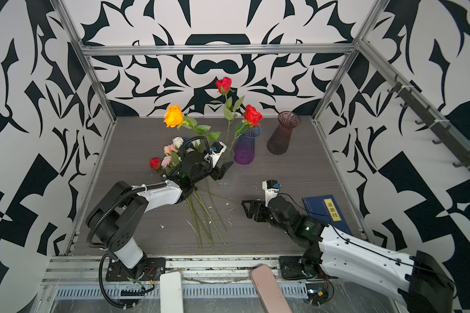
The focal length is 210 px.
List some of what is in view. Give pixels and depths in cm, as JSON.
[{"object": "purple blue glass vase", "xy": [243, 149], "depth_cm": 107.2}, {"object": "small circuit board", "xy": [316, 292], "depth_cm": 71.9}, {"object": "white phone-like device", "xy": [171, 293], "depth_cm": 66.3}, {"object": "pink phone-like device", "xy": [263, 278], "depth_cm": 71.7}, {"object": "grey hook rack rail", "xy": [453, 137], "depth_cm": 55.9}, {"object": "dark maroon glass vase", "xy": [278, 142], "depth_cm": 101.7}]
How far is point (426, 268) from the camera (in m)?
0.437
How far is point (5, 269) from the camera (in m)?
0.601
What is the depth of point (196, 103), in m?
1.223
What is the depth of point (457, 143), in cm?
55.0
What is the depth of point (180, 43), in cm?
96.4
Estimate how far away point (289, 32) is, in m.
0.925
